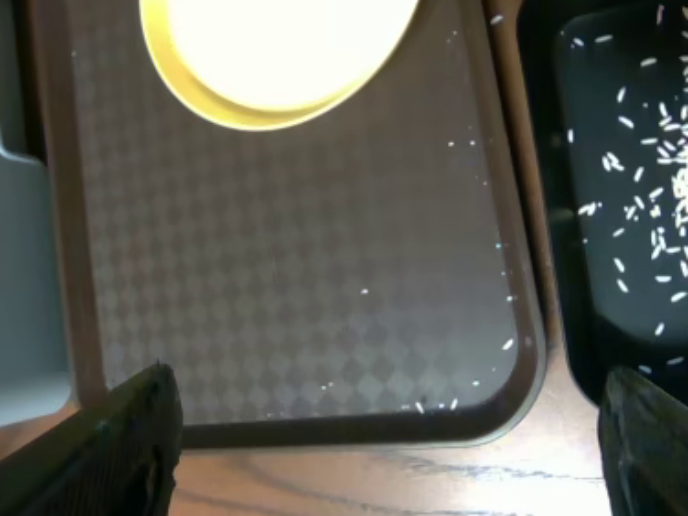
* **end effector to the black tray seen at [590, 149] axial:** 186 millimetres
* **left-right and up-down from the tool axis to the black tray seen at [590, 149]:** Right by 94 millimetres; down by 20 millimetres
